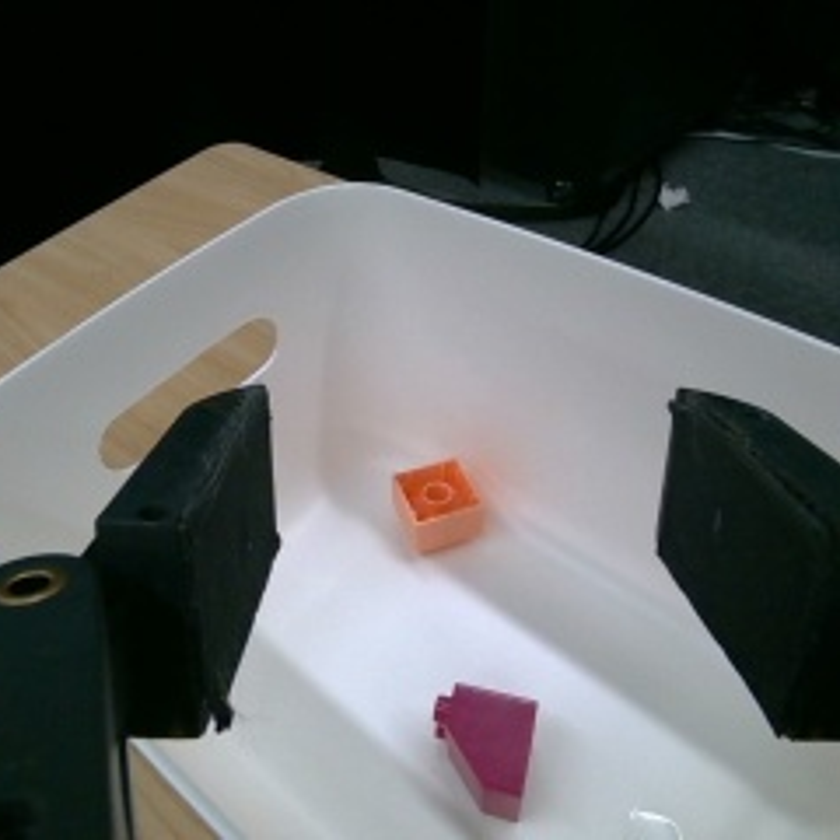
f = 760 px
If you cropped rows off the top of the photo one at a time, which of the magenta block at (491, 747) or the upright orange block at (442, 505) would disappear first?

the upright orange block

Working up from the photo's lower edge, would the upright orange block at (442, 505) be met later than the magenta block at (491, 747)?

yes

